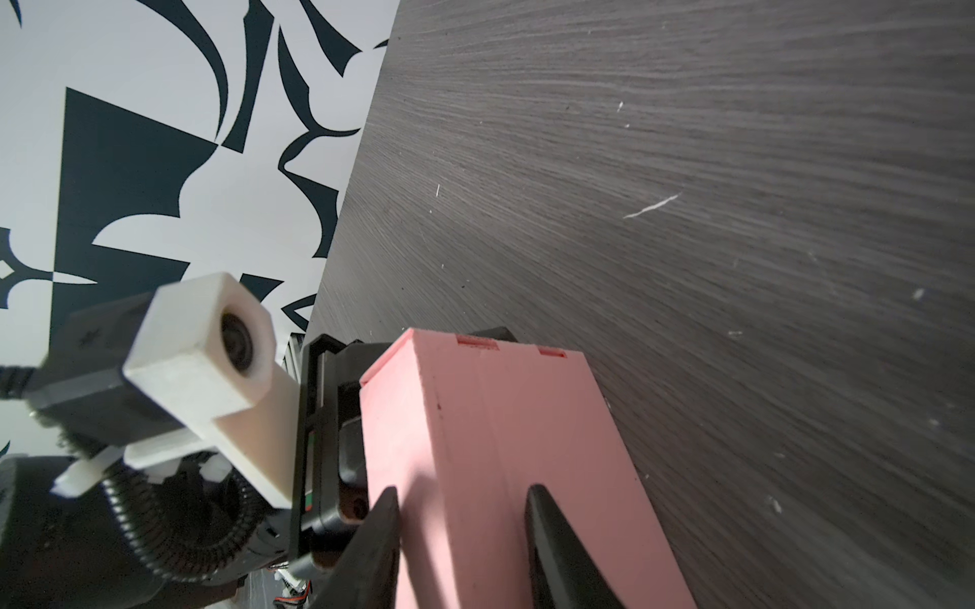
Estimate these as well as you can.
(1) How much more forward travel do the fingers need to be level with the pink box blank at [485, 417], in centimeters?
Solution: 1.8 cm
